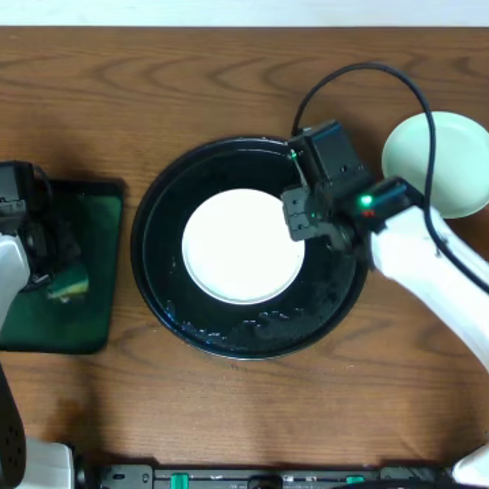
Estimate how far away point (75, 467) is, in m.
0.703
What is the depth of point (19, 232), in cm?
62.9
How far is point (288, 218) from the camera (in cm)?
76.4
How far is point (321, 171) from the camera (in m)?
0.650
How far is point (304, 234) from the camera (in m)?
0.769
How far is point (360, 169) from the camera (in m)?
0.643
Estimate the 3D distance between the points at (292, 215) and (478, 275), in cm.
29.6
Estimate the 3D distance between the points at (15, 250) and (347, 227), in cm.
32.4
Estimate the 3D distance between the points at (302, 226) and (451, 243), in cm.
25.5
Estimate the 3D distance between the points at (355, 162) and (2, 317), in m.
0.377
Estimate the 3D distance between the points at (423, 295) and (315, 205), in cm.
20.6
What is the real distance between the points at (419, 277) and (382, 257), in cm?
4.5
